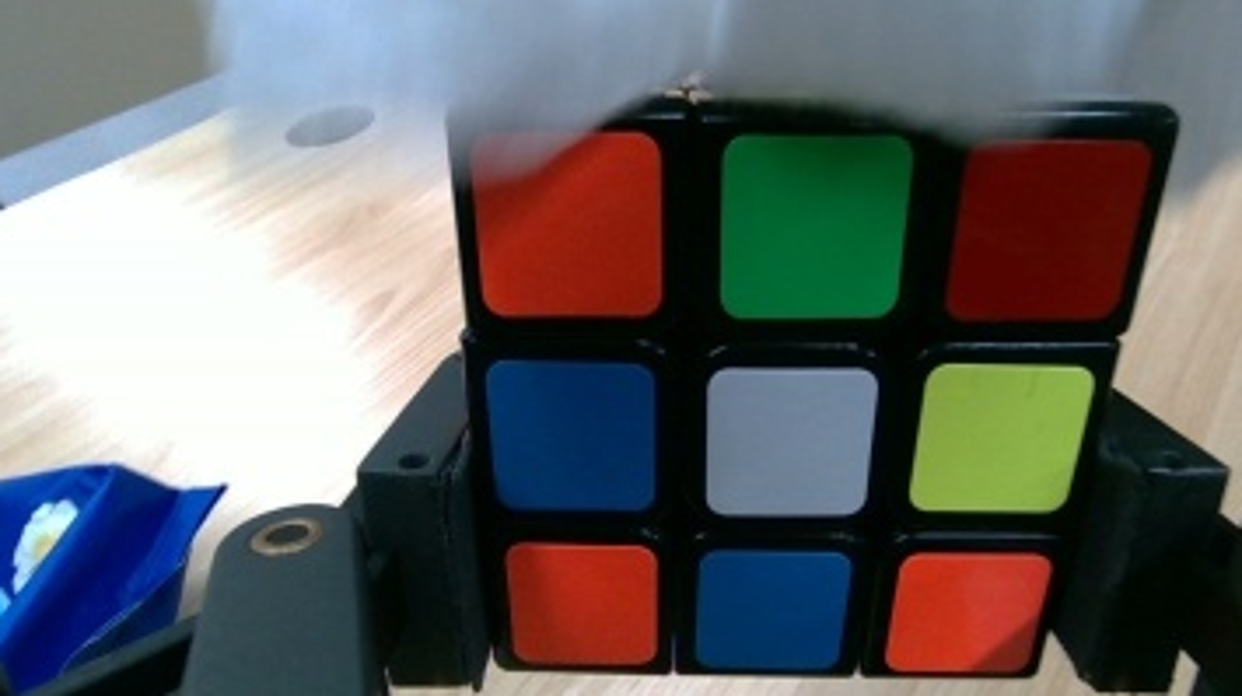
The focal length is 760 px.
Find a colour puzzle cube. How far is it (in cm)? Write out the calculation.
Location: (795, 407)
Edge pixels: (471, 384), (1108, 389)
Size in pixels = √((1108 − 471)² + (389 − 384)²) = 637 px
Physical size ≈ 6.1 cm
Distance = focal length × physical size / size in pixels = 760 × 6.1 / 637 = 7.3 cm
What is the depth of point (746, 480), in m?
0.077
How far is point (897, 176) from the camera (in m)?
0.066
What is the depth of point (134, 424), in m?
0.261
